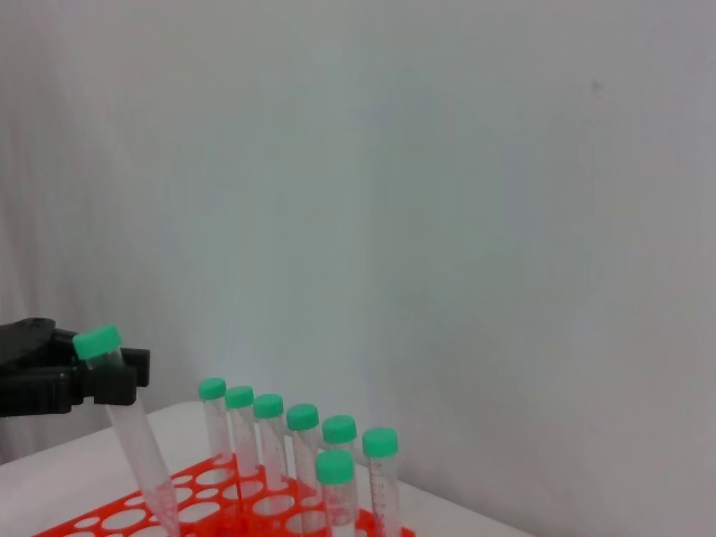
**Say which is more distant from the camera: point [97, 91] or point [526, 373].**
point [97, 91]

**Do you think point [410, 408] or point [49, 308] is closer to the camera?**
point [410, 408]

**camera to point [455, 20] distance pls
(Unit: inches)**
18.3

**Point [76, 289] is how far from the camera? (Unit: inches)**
39.1

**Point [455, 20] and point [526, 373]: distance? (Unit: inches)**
9.7

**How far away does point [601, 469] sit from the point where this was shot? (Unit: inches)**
17.6

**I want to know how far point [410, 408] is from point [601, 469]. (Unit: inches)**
6.5

